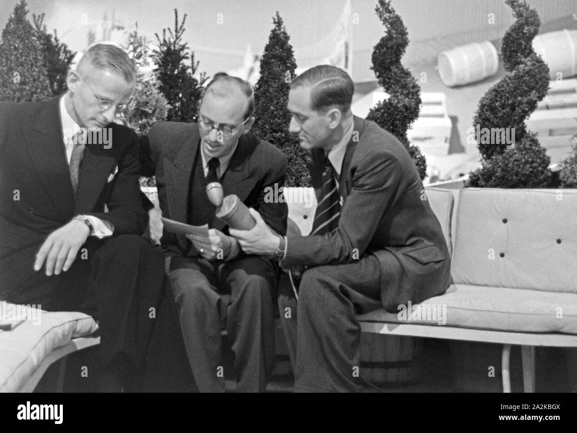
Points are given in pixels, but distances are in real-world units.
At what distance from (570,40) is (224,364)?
12.7 feet

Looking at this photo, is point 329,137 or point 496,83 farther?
point 496,83

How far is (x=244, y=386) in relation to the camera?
2.94m

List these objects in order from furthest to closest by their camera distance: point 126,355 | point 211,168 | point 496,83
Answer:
point 496,83
point 211,168
point 126,355

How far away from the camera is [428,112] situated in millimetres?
5820

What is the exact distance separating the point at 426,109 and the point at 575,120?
119 cm

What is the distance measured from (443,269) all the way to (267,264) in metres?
0.83

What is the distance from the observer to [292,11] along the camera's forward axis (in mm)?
5629

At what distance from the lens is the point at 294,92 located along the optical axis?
3.22 meters

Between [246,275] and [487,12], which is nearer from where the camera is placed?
[246,275]

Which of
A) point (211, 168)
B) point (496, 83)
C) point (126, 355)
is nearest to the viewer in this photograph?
point (126, 355)

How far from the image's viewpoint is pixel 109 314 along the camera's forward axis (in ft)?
9.09

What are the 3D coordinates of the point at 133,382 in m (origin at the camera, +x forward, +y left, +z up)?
(2.86, 0.65, -0.69)

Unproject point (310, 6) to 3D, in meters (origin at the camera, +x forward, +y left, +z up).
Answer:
(5.62, -0.18, 1.72)

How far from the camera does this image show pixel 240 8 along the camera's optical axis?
5.57 metres

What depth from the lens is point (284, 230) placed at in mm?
3326

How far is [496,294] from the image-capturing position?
3371 mm

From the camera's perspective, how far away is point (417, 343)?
3629 mm

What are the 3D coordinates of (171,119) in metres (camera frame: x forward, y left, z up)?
(4.92, 0.84, 0.70)

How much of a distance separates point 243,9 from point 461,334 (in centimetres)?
352

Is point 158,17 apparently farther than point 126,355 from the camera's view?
Yes

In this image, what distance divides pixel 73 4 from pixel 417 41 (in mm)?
2801

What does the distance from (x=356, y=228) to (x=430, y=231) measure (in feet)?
1.45
